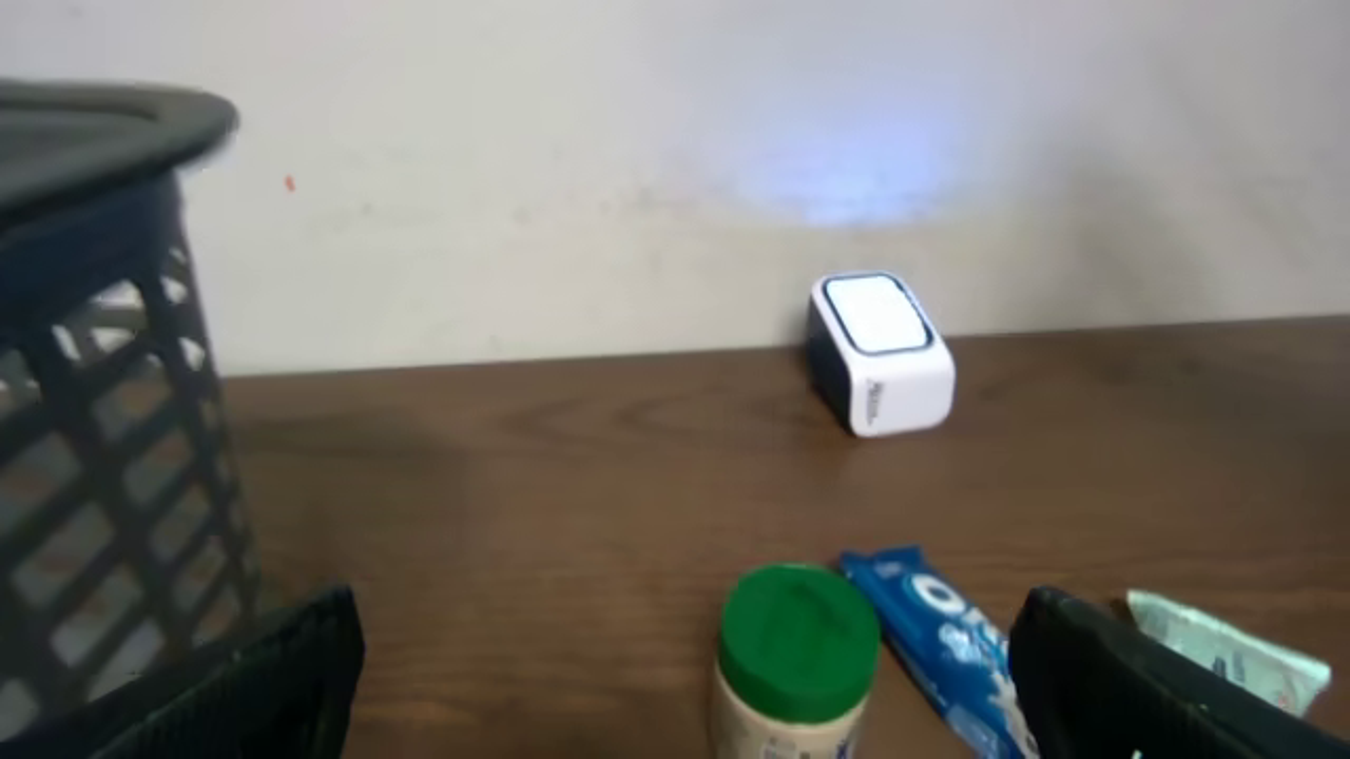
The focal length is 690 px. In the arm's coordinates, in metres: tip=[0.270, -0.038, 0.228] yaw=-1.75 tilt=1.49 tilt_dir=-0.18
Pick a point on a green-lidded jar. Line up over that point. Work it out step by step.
Green-lidded jar: at (798, 654)
Where the gripper would land: below the picture
Error right in the picture ≈ 0.051 m
Error up in the picture ≈ 0.116 m
Picture right, in the arm's axes = (cos(yaw), sin(yaw)) = (cos(-1.75), sin(-1.75)) = (-0.178, -0.984)
Picture up, in the arm's axes = (-sin(yaw), cos(yaw)) = (0.984, -0.178)
Move = error right * picture right + error up * picture up = 0.051 * (-0.178, -0.984) + 0.116 * (0.984, -0.178) = (0.105, -0.071) m
New position = tip + move = (0.270, -0.038) + (0.105, -0.071) = (0.375, -0.109) m
Length of the move = sqrt(0.105^2 + (-0.071)^2) = 0.127 m
Lined up before moving (within 0.02 m)? 0.127 >= 0.02, so no
